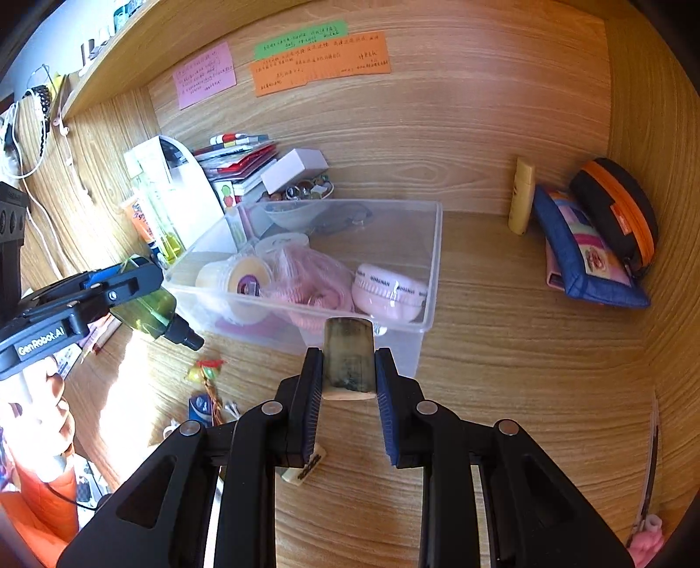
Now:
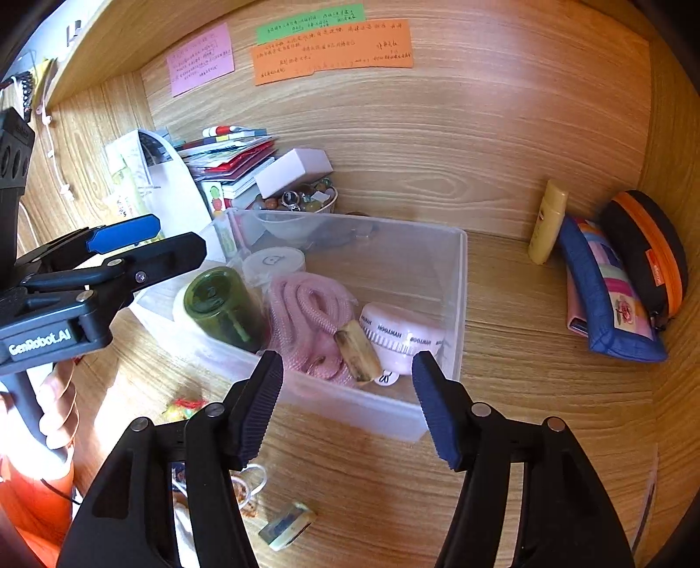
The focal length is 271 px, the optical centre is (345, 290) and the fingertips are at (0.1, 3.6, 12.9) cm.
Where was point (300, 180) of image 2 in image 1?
[301, 176]
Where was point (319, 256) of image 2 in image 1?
[321, 240]
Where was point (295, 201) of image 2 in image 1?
[298, 194]
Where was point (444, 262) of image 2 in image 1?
[429, 234]
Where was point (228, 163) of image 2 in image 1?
[238, 163]
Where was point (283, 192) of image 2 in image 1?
[286, 187]
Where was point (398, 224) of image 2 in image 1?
[385, 203]
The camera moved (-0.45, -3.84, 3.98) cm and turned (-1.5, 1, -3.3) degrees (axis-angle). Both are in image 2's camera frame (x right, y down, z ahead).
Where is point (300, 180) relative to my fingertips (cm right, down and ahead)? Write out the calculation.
Same point in image 1: (301, 176)
Lens distortion: too large to triangulate
Depth: about 29.7 cm
Right of the camera: about -5.3 cm
Down from the camera: about -13.0 cm
Offset = (right, down, depth) - fingertips = (-5.3, -13.0, 29.7) - (0.1, 3.6, 12.9) = (-5.4, -16.6, 16.8) cm
Between the fingers? no
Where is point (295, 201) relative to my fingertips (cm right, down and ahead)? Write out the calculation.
Same point in image 1: (298, 194)
Lens distortion: too large to triangulate
Depth: about 30.5 cm
Right of the camera: about -5.9 cm
Down from the camera: about -10.5 cm
Offset = (right, down, depth) - fingertips = (-5.9, -10.5, 30.5) - (0.1, 3.6, 12.9) = (-6.0, -14.1, 17.6) cm
Between the fingers? no
